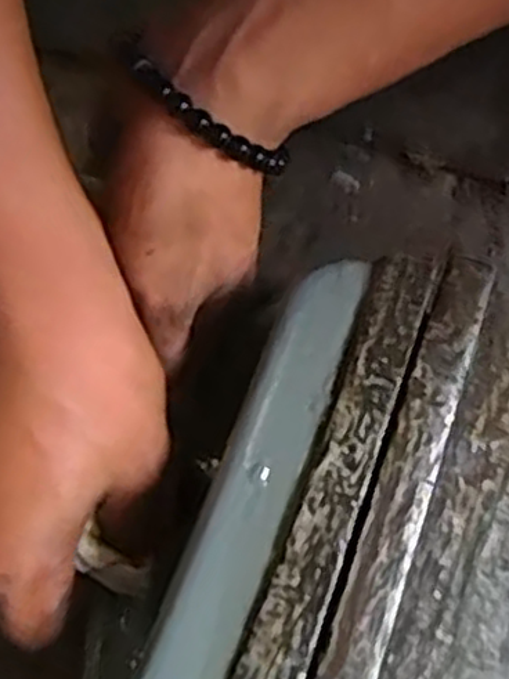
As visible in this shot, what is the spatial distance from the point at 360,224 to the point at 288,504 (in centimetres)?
18.6

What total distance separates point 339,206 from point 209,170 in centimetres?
15.6

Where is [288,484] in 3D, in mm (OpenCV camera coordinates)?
(10, 41, 256)

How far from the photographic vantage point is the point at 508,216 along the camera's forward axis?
0.40 m

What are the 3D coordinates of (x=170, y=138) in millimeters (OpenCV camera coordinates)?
(-25, -61, 259)

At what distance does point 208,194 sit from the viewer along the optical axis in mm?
267

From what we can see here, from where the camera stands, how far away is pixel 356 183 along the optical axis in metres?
0.41

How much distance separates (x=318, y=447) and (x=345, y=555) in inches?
1.21

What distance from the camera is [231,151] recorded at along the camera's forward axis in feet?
0.84

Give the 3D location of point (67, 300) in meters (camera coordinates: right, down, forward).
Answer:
(-0.054, -0.012, 0.255)

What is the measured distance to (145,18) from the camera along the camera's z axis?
0.47 metres

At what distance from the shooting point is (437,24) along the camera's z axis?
0.24 metres

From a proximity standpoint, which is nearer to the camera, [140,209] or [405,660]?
[405,660]

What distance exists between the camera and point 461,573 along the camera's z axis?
24.1 cm

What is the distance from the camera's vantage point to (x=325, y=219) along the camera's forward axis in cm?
40.8

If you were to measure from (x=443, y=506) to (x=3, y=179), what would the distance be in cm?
15.1

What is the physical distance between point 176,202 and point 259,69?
0.156ft

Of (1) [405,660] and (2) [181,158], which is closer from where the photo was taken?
(1) [405,660]

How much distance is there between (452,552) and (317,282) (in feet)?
0.29

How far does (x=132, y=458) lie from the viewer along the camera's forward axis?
272mm
